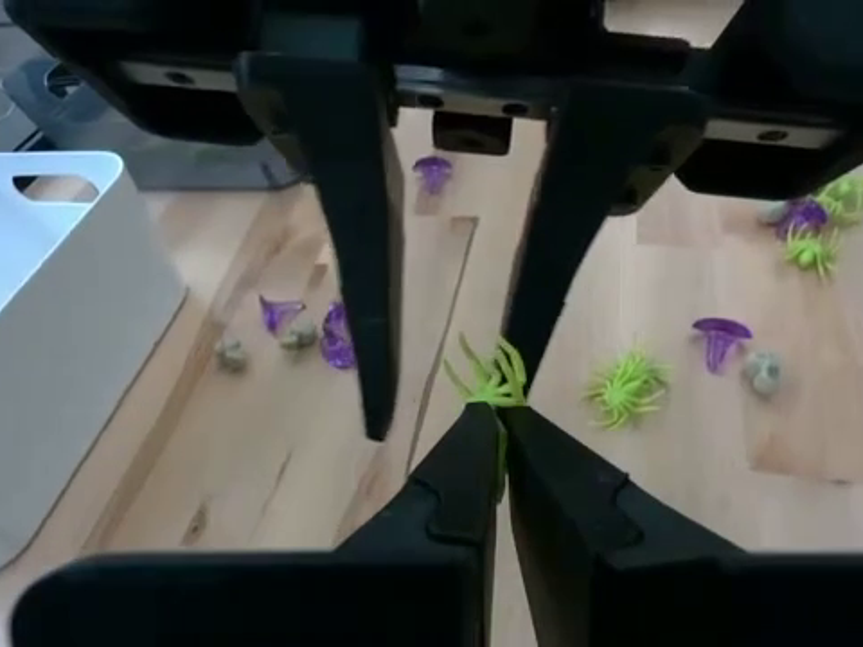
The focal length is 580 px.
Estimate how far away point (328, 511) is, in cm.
23.6
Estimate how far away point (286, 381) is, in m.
0.281
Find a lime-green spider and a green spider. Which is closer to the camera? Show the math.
Lime-green spider: at (626, 389), depth ≈ 24.4 cm
Green spider: at (842, 196), depth ≈ 29.3 cm
Comparison: 24.4 < 29.3
Answer: lime-green spider
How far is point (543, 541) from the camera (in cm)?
7.8
